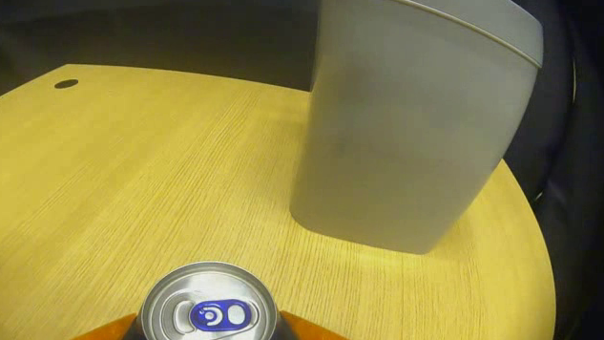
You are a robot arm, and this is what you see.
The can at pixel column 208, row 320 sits 4.3 in from the camera.
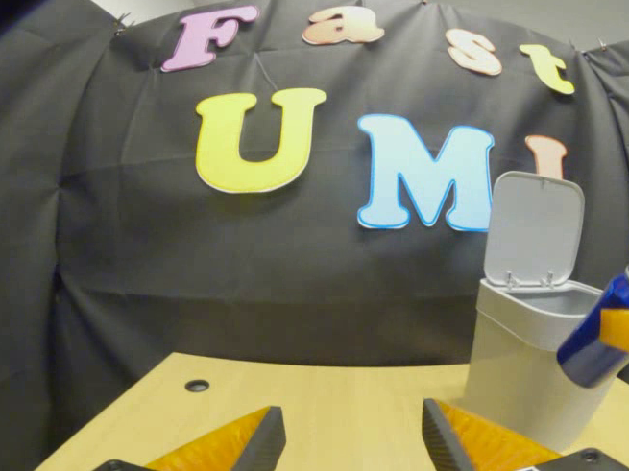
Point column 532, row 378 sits 10.4 in from the camera.
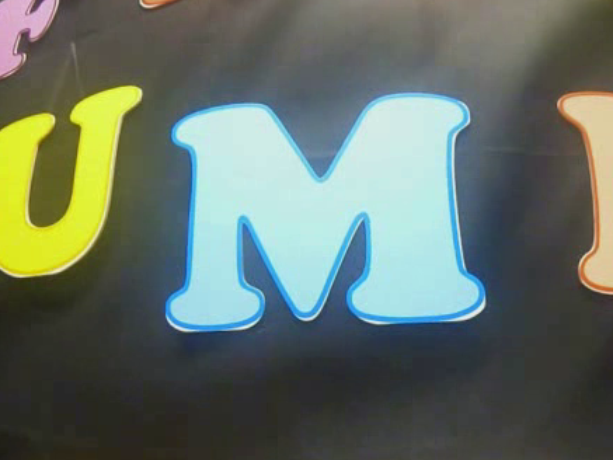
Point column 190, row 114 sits 22.2 in from the camera.
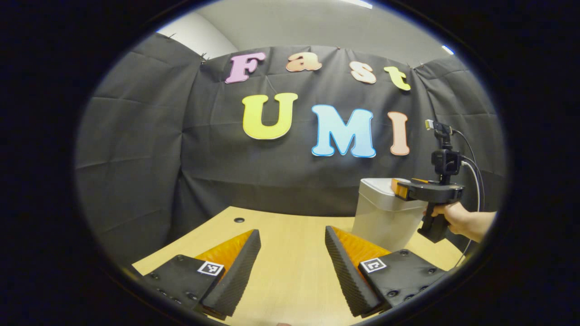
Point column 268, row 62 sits 28.5 in from the camera.
